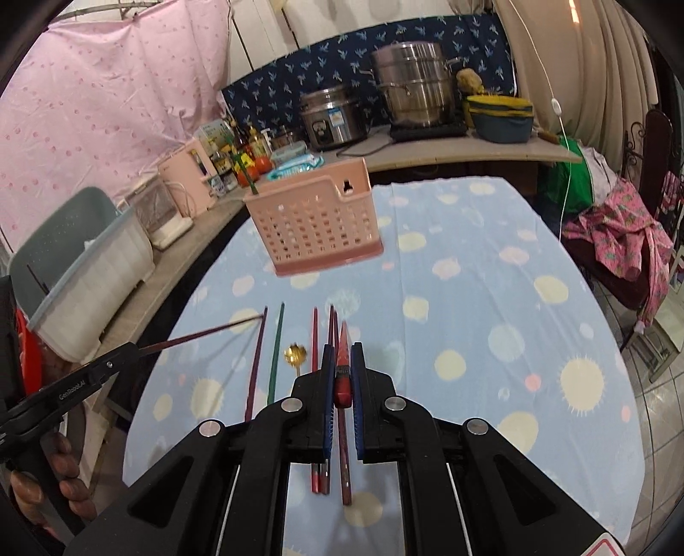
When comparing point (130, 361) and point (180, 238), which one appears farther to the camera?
point (180, 238)

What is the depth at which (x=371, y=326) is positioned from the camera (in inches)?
12.63

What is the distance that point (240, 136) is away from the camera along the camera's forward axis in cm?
110.6

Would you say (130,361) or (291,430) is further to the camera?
(130,361)

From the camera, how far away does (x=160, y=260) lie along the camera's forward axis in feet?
2.01

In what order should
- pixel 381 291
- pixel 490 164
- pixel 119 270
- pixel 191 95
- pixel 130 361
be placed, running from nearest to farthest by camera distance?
pixel 130 361
pixel 381 291
pixel 119 270
pixel 490 164
pixel 191 95

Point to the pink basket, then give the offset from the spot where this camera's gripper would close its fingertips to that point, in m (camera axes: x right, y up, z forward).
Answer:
[314,223], offset (-0.044, 0.131, 0.253)

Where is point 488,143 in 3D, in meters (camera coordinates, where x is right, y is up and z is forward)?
(0.463, 0.459, 0.666)

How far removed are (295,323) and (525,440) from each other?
313 mm

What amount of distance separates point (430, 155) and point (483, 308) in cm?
55.5

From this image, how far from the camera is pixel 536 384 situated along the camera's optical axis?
0.666 ft

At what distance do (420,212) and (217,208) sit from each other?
62.9cm

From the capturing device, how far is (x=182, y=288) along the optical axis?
54.7 centimetres

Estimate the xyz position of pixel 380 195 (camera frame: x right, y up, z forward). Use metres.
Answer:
(0.084, 0.212, 0.583)

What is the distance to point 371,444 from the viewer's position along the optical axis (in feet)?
0.20

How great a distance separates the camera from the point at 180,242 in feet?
2.14

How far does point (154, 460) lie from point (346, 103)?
1164mm

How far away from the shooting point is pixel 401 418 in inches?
2.57

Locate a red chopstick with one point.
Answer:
(343,355)
